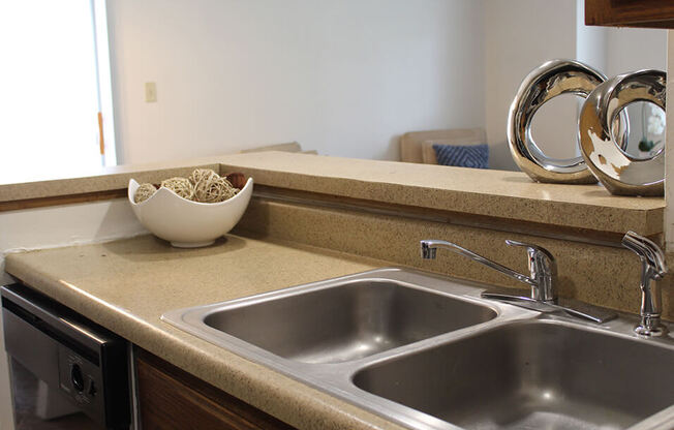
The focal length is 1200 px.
Please report the distance between the lens and the sink basin at (346,320).
~1.92 m.
What's the camera depth reading for the chrome faucet at (534,280)?
~1.73 m.
depth from camera for the spot at (603,253)
~1.71 m.
depth from camera for the faucet spout at (476,257)
~1.78 m.
